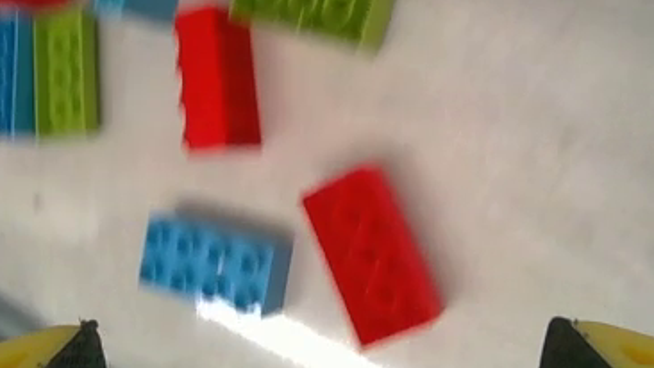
Q1. For my lab report, what is the width of the red brick seen at column 370, row 250 (centimeters)?
A1. About 3.6 centimetres

Q2. I need the length of the red brick seen at column 370, row 250. [centimeters]
A2. About 6.3 centimetres

Q3. What's the camera's distance to the red brick seen at column 370, row 250 (centimeters)?
A3. About 26.8 centimetres

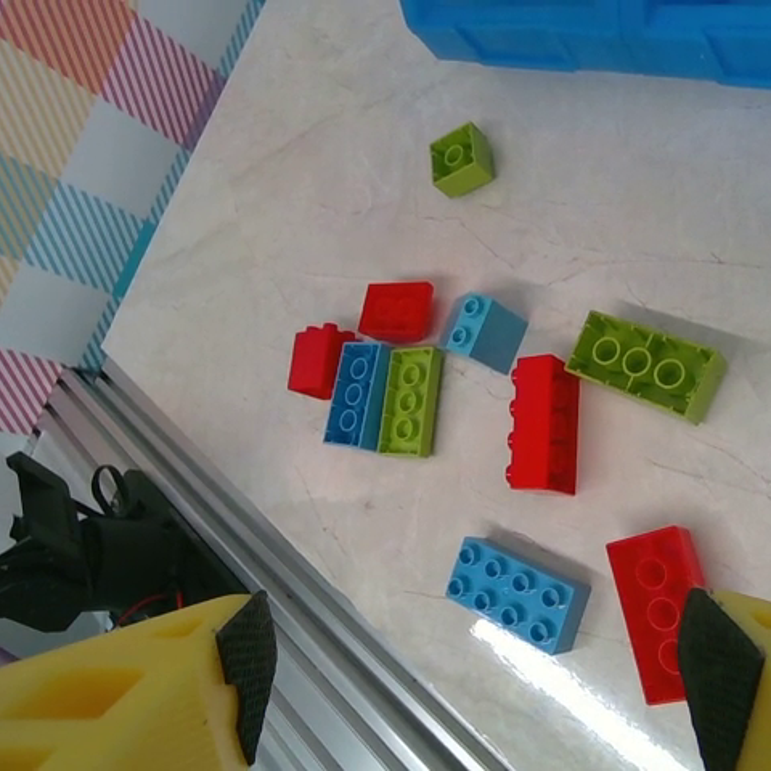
Q4. For my lab report, what is the width of the light blue brick seen at column 518, row 593 (centimeters)?
A4. About 3.2 centimetres

Q5. I need the length of the light blue brick seen at column 518, row 593. [centimeters]
A5. About 6.6 centimetres

Q6. What's the camera's distance to the light blue brick seen at column 518, row 593 (centimeters)?
A6. About 28.6 centimetres

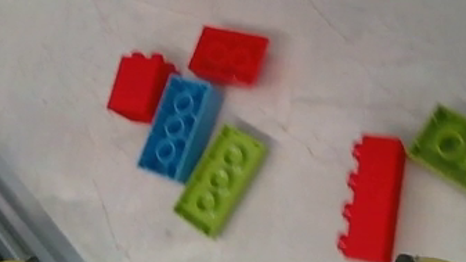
Q7. For my lab report, what is the width of the blue narrow brick seen at column 181, row 126 (centimeters)?
A7. About 3.7 centimetres

Q8. I need the length of the blue narrow brick seen at column 181, row 126. [centimeters]
A8. About 6.3 centimetres

Q9. What's the camera's distance to the lime narrow brick seen at column 220, row 179 (centimeters)?
A9. About 33.1 centimetres

